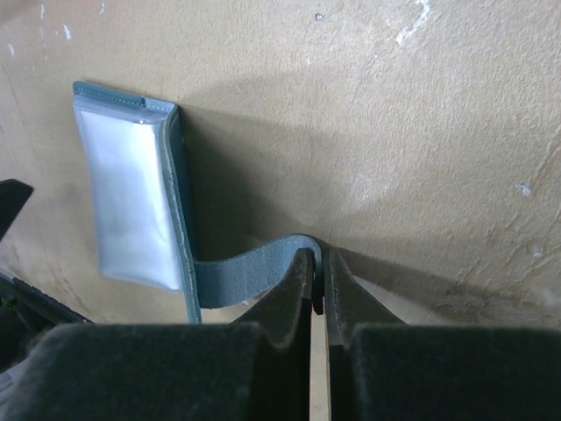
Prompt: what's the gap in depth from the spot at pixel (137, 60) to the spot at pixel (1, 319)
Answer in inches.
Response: approximately 9.4 in

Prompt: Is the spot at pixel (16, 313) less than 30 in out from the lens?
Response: yep

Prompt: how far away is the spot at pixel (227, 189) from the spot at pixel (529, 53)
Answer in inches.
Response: approximately 5.0 in

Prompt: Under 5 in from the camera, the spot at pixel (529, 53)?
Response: yep

